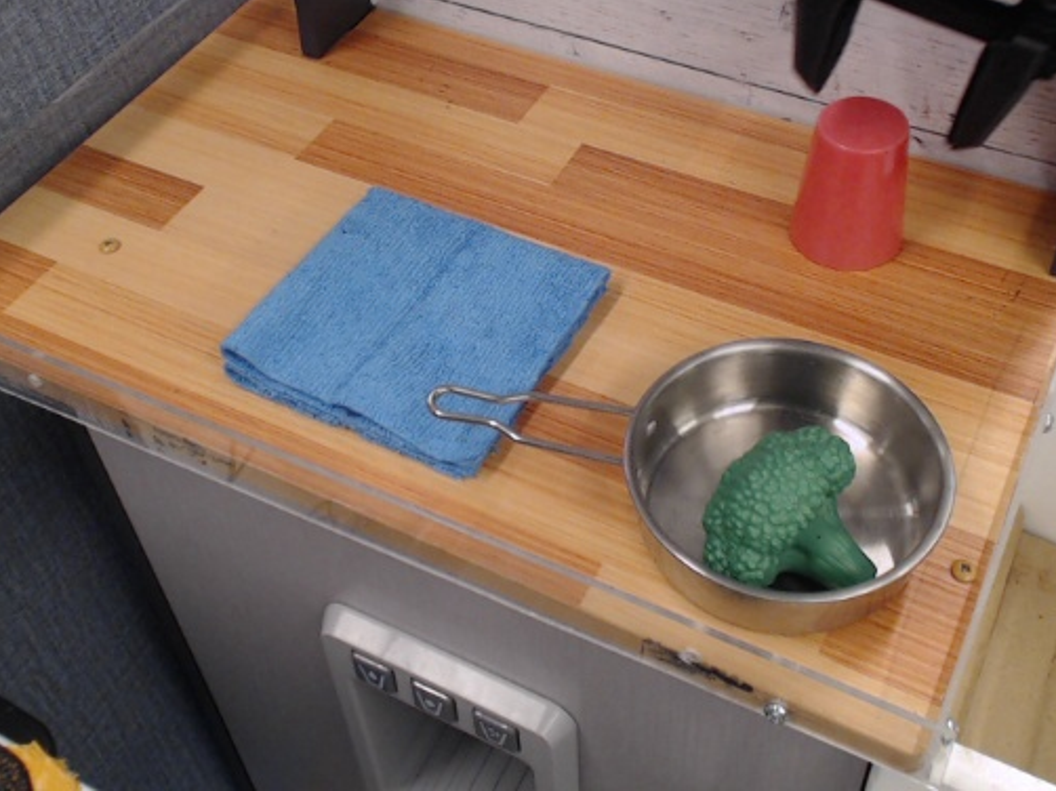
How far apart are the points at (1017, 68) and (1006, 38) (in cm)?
1.0
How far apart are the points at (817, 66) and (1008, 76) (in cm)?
6.4
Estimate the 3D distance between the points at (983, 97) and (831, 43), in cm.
5.3
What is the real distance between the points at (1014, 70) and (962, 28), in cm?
2.2
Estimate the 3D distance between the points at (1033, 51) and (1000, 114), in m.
0.028
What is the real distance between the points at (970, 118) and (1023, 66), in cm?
2.9
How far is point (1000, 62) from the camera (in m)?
0.394
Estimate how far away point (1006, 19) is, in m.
0.395
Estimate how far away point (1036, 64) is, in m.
0.389
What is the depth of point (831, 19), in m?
0.414
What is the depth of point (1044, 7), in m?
0.389
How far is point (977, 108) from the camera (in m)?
0.411
